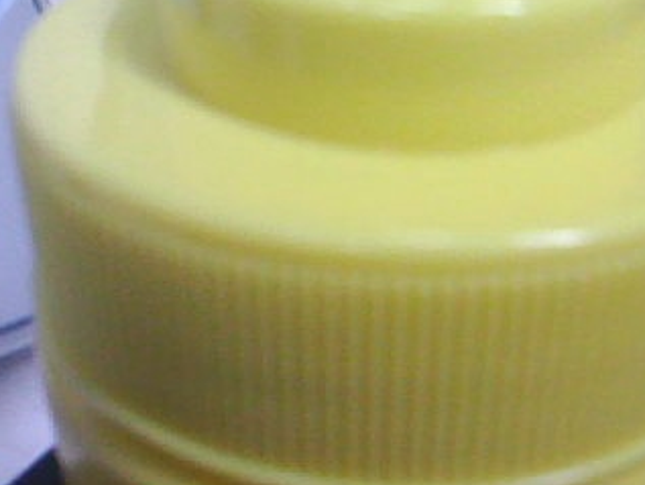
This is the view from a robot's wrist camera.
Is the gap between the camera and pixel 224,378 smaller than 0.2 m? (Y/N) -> Y.
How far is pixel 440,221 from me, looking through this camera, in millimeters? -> Roughly 59 mm from the viewpoint.
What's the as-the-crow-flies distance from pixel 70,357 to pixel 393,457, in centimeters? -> About 2.6 cm apart.
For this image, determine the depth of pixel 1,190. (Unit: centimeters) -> 22.6 cm from the camera.
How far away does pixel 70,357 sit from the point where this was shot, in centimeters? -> The depth is 7.5 cm.
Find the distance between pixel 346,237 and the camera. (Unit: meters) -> The camera is 0.059 m from pixel 346,237.
